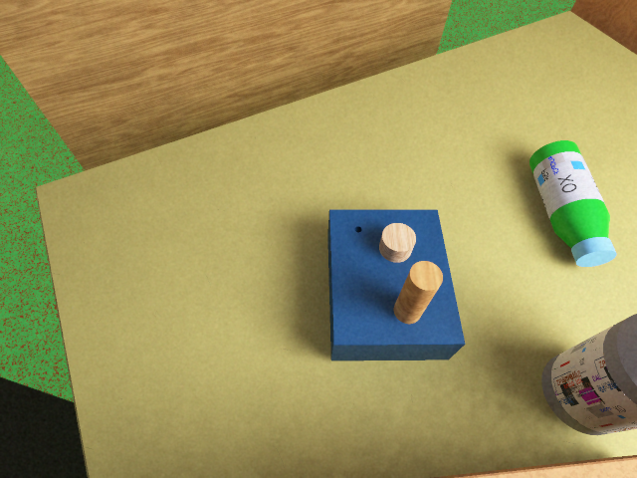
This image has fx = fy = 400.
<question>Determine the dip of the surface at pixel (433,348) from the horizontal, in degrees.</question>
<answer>88°.</answer>
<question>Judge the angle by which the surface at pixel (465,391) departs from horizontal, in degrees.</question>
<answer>0°.</answer>
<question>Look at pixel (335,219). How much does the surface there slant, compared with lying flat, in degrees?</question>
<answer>0°.</answer>
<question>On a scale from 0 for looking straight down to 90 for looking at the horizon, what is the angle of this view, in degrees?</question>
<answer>32°.</answer>
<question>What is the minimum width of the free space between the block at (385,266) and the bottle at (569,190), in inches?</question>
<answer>4.5 in.</answer>
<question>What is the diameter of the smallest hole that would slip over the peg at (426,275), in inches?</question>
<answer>0.8 in.</answer>
